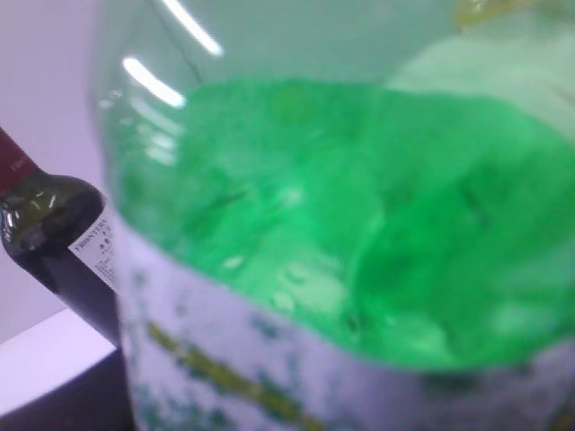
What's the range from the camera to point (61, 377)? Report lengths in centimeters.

Around 38.0 centimeters

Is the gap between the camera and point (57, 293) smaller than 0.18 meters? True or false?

False

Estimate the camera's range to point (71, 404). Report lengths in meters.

Around 0.069 meters

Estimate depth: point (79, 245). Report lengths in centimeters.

Around 24.9 centimeters

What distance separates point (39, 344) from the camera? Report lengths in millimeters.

Around 434 millimeters

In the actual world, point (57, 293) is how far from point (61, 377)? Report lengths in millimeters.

Around 165 millimeters

